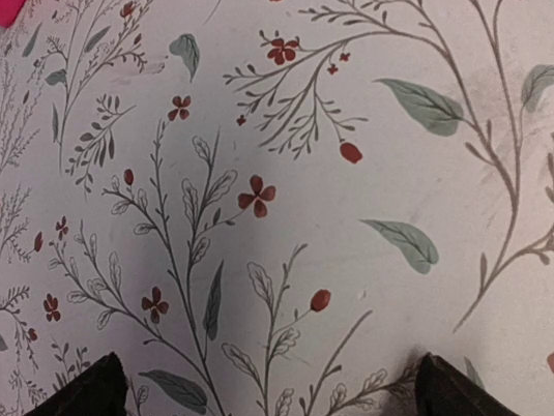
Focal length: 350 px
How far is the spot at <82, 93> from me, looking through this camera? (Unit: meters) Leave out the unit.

0.171

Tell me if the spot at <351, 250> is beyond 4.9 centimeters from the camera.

yes

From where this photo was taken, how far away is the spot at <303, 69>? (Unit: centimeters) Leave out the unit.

12.4

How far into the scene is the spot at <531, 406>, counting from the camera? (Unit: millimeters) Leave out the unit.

81

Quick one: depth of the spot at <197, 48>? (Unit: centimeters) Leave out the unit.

14.4

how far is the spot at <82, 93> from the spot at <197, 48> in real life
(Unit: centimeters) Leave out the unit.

8.0

